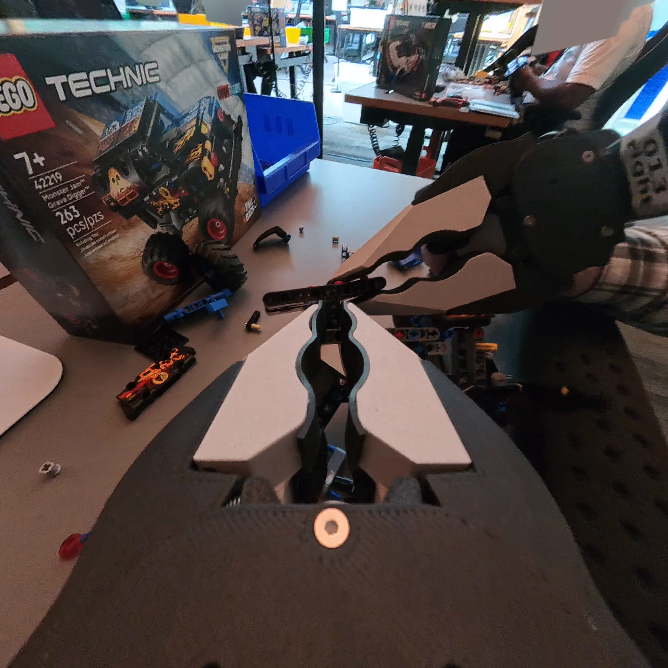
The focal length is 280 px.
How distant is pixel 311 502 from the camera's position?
173mm

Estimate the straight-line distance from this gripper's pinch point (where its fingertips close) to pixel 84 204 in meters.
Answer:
0.176

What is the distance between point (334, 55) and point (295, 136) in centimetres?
581.9

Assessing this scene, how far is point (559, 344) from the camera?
24.6 cm

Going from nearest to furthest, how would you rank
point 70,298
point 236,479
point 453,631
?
point 453,631, point 236,479, point 70,298

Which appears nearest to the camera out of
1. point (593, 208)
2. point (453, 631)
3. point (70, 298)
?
point (453, 631)

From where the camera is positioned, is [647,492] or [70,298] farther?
[70,298]

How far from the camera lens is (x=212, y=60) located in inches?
10.04

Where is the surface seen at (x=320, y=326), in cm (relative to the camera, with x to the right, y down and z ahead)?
(-0.6, -0.3, 12.2)

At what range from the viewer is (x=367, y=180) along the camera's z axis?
0.524 meters

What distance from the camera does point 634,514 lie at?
0.162 metres

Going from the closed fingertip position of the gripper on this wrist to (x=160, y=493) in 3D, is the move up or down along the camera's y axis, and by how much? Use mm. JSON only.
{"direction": "down", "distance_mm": 48}

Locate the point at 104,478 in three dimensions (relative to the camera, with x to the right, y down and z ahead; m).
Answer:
(-0.148, 0.093, 0.180)

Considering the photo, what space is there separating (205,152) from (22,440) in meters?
0.277

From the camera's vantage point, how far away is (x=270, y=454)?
2.59 inches

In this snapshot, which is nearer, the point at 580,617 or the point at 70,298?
the point at 580,617

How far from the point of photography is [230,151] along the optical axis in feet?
1.012

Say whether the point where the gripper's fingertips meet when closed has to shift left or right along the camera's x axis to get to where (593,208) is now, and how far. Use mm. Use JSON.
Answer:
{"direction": "right", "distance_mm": 138}

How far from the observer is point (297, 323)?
0.113 meters

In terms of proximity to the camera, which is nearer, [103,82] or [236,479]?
[236,479]

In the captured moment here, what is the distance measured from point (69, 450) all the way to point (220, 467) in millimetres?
205

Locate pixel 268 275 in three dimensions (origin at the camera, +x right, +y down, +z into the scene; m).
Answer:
(-0.077, -0.068, 0.326)

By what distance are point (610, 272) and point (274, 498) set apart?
281 millimetres

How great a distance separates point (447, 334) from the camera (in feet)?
0.546

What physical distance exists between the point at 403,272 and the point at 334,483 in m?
0.248

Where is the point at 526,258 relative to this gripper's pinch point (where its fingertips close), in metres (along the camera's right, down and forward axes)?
(0.109, -0.027, 0.007)

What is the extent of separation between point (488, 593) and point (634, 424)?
25.1 cm
